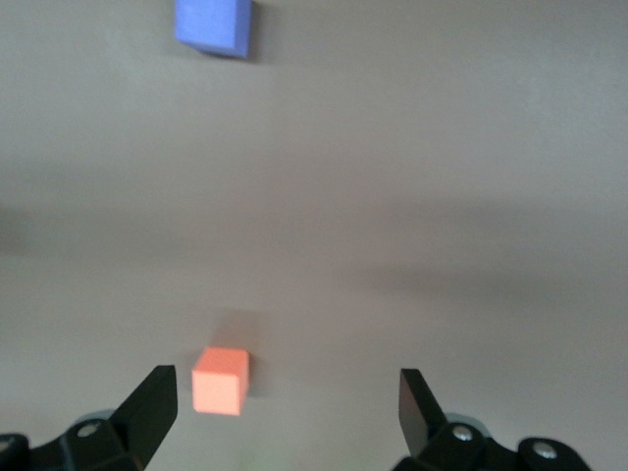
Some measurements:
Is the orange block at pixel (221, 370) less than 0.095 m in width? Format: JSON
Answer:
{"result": true}
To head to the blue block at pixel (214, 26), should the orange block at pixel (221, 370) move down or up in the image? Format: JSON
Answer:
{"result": "up"}
